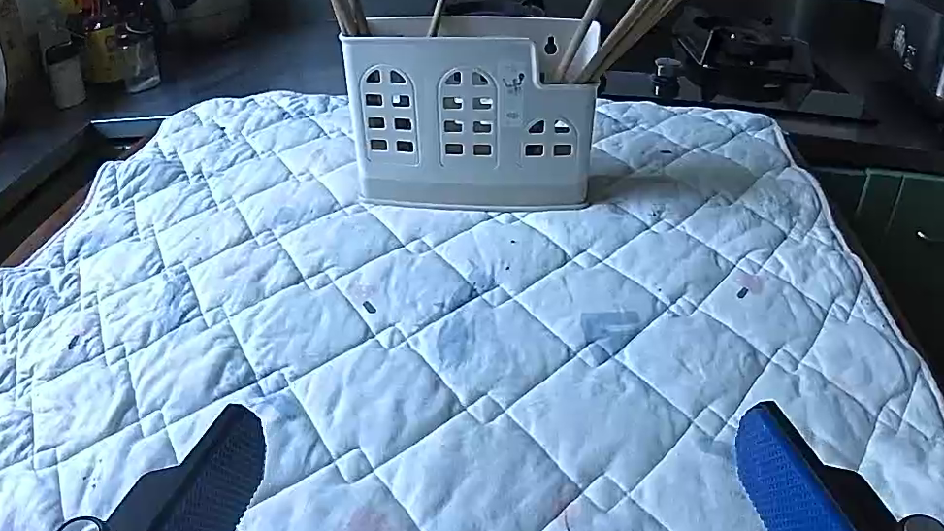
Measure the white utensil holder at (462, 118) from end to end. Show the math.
Real size ≈ 18.5 cm
Edge pixels: (352, 113), (593, 113)
Size in the image = 593 - 352 = 241 px
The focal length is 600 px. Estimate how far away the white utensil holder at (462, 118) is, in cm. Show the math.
Distance = focal length × real size / size in the image = 600 × 18.5 / 241 = 46.1 cm
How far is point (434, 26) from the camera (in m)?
0.45
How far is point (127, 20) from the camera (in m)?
0.81
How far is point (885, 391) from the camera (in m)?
0.30
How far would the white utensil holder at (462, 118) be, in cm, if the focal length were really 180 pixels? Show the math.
Distance = focal length × real size / size in the image = 180 × 18.5 / 241 = 13.8 cm
